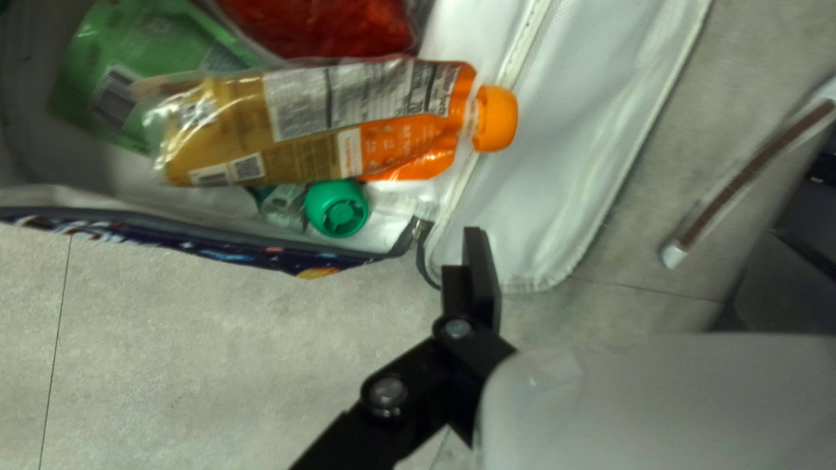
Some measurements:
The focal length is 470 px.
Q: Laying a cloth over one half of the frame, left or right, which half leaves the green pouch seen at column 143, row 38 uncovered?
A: right
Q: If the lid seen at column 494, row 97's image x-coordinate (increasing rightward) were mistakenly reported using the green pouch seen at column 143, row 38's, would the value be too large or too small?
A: too small
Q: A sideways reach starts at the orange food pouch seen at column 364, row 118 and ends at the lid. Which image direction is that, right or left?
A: right
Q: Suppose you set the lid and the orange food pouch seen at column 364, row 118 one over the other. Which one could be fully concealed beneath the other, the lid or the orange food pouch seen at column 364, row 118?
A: the lid
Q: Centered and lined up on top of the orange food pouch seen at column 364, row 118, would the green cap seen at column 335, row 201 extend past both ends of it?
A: no
